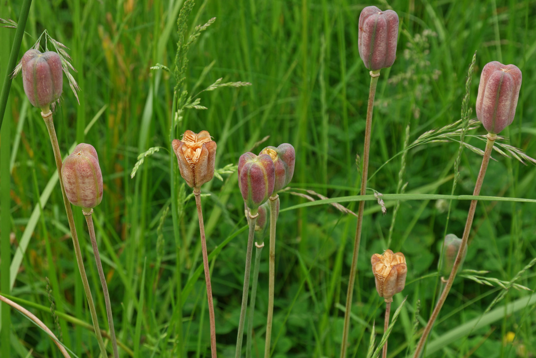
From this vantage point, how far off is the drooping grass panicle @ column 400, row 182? 11.0 inches
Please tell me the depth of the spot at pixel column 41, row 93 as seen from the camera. 8.7 inches
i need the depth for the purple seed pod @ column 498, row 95 9.2 inches
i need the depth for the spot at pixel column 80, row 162 8.6 inches
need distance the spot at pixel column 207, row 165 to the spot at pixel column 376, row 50 2.7 inches
